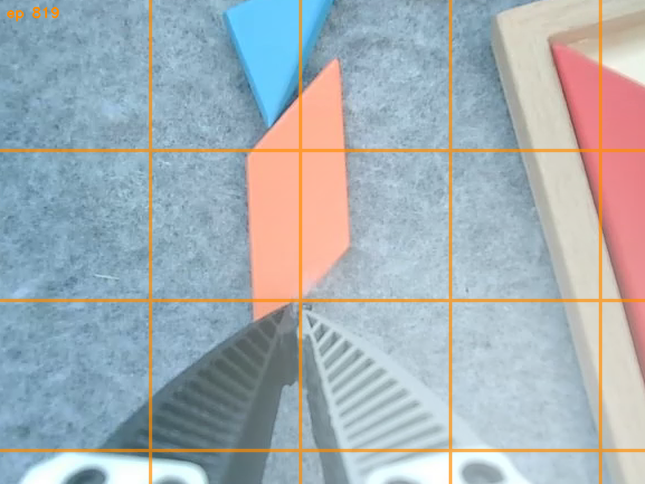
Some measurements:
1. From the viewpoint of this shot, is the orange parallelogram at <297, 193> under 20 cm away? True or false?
True
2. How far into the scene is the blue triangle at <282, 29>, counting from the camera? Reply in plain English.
I'd estimate 12.9 cm.
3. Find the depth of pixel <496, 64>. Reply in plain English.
The depth is 13.1 cm.
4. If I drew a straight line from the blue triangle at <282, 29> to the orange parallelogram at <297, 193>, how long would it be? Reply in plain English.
I get 4.3 cm.
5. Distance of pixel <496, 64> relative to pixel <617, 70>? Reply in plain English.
Roughly 2.9 cm.
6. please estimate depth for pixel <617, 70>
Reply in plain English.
It's roughly 12.6 cm from the lens.
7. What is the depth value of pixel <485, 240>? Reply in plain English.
That's 12.8 cm.
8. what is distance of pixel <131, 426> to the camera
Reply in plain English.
About 8.2 cm.
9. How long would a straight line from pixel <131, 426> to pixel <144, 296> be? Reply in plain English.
Approximately 5.8 cm.
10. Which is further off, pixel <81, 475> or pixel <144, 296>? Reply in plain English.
Pixel <144, 296> is the farther one.
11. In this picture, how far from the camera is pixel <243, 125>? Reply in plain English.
I'd say 13.6 cm.
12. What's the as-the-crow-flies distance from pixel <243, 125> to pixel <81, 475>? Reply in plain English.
9.3 cm or so.
